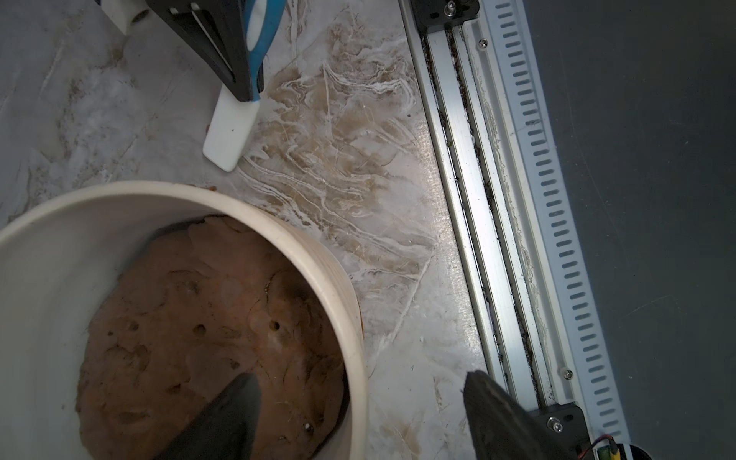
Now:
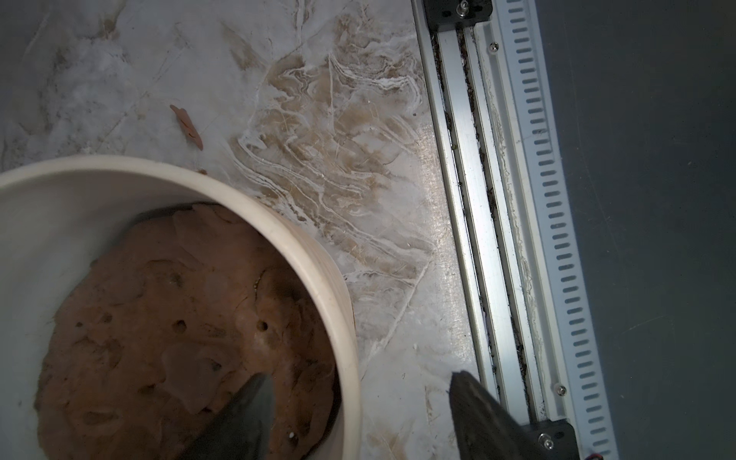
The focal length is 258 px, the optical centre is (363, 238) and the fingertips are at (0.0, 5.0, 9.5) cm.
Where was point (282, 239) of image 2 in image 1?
[287, 244]
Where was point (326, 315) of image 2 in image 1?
[331, 311]
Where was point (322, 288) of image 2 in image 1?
[326, 286]
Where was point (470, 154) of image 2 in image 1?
[465, 149]
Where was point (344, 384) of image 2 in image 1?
[350, 372]
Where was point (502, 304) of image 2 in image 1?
[505, 293]
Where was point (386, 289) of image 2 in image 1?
[390, 286]
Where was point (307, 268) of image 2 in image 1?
[311, 270]
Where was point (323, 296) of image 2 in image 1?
[327, 293]
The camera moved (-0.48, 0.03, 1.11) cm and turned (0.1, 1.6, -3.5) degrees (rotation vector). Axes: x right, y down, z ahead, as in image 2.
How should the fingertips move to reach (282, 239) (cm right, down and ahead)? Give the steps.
In image 1: (287, 244)
Lens distortion: small
Without the rotation = (287, 244) rotated by (-0.1, -1.6, 3.5) degrees = (279, 240)
Shift in x = 279 - 282 = -3 px, too small to triangulate
Estimated depth: about 10.6 cm
Right of the camera = (x - centre x) * depth / focal length = (282 - 363) * 10.6 / 258 = -3.3 cm
Down from the camera = (y - centre y) * depth / focal length = (239 - 238) * 10.6 / 258 = 0.0 cm
From the fingertips = (right, down, depth) - fingertips = (-3.3, 0.0, 10.6) - (0.0, 5.0, 9.5) = (-3.3, -5.0, 1.1) cm
Between the fingers? no
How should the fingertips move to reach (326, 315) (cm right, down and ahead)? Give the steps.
In image 1: (331, 311)
Lens distortion: small
Without the rotation = (331, 311) rotated by (-0.1, -1.6, 3.5) degrees = (319, 309)
Shift in x = 319 - 326 = -7 px, too small to triangulate
Estimated depth: about 10.4 cm
Right of the camera: about -1.5 cm
Down from the camera: about 2.9 cm
From the fingertips = (right, down, depth) - fingertips = (-1.5, 2.9, 10.4) - (0.0, 5.0, 9.5) = (-1.5, -2.1, 0.9) cm
Between the fingers? no
